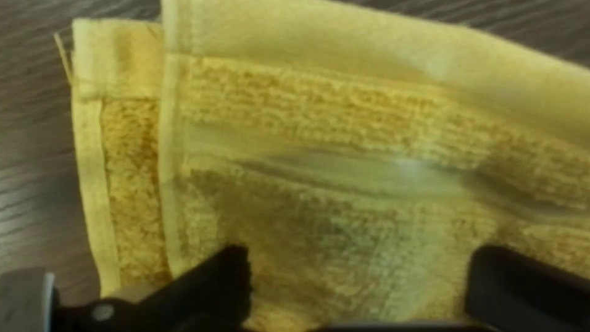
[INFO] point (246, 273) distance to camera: 0.133 m
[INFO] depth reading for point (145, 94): 0.128 m
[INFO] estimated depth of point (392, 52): 0.122 m
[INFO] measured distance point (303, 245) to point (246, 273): 0.019 m
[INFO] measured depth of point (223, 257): 0.127 m
